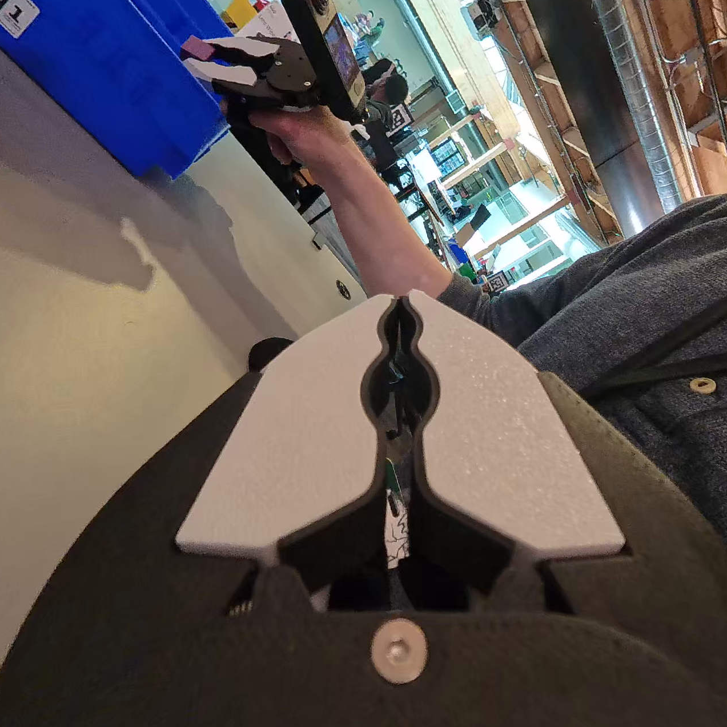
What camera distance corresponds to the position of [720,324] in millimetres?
277

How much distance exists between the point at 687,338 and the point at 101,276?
1.278 ft

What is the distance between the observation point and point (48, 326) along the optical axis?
27.1 cm

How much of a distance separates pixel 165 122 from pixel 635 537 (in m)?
0.414

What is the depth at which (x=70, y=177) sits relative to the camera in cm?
34.2

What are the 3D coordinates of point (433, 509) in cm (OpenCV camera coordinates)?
(1.1, 2.2, 7.0)

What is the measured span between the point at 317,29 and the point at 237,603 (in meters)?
0.441

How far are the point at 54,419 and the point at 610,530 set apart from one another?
0.866 ft

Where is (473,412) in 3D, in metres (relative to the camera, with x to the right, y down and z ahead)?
(0.021, 0.009, 0.084)

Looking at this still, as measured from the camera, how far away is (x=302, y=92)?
1.381ft

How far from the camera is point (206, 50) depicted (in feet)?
1.495

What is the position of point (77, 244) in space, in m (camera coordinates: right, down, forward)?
(-0.186, -0.080, 0.316)

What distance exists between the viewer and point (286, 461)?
0.077 meters

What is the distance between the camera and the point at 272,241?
1.893ft

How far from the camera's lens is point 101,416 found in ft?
0.891

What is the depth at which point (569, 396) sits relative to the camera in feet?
0.281

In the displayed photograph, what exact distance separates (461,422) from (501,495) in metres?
0.016
